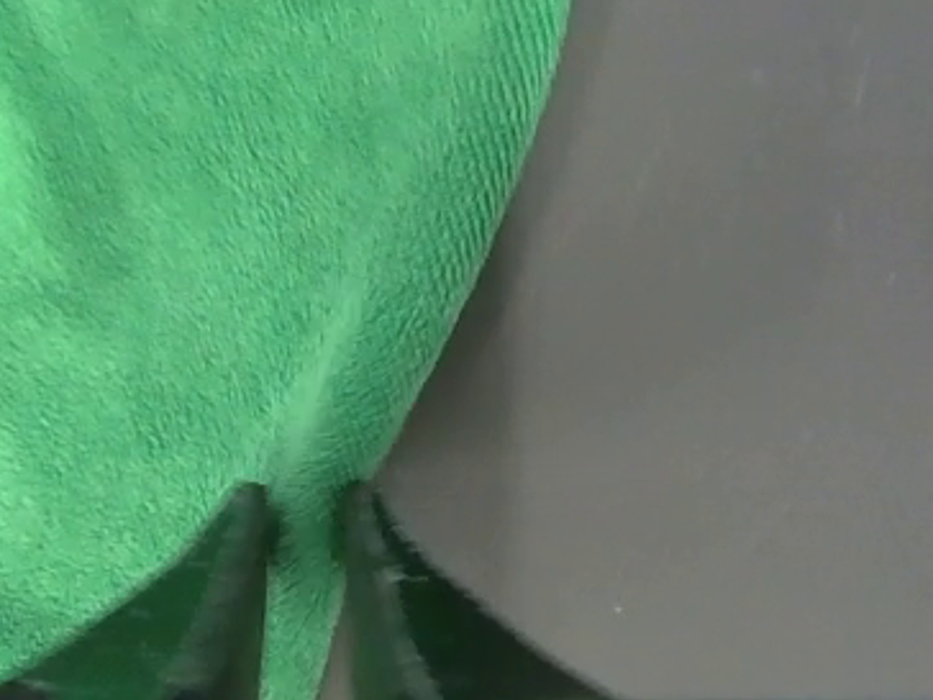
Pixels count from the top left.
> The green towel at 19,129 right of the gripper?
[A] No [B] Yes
A
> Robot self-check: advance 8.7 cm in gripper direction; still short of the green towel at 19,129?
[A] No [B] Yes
A
